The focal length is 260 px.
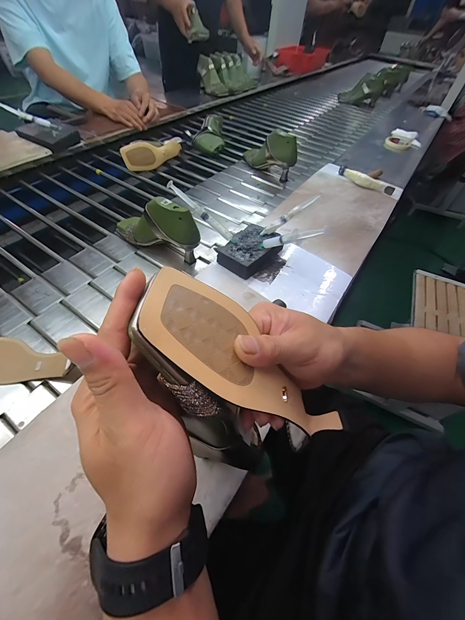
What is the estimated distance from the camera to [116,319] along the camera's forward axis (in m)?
0.17

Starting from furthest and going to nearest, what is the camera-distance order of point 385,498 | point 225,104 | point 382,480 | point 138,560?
1. point 225,104
2. point 382,480
3. point 385,498
4. point 138,560

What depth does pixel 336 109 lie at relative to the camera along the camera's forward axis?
152.2cm

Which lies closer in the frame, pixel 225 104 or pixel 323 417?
pixel 323 417

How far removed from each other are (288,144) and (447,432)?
2.680 ft

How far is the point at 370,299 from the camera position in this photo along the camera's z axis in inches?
65.86

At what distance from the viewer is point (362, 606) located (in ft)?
0.95

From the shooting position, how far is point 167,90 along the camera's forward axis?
1692mm

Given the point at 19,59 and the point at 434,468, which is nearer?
the point at 434,468

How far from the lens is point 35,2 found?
38.59 inches

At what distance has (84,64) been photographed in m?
1.13

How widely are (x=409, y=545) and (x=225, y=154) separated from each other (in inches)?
44.06

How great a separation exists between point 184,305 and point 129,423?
8.4 centimetres

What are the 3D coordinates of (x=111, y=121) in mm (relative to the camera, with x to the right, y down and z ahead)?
(-455, -708, 995)

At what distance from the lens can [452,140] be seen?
165.7 centimetres

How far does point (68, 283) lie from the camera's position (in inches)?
21.42

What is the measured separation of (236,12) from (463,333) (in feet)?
7.04

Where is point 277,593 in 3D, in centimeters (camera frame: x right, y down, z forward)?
(6.2, 39.1, 36.5)

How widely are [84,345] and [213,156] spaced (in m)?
1.04

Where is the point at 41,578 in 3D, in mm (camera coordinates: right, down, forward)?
(-180, 254, 249)

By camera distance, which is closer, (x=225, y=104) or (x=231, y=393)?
(x=231, y=393)

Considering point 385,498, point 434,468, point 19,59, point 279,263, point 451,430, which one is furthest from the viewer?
point 19,59

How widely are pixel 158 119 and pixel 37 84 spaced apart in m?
0.69
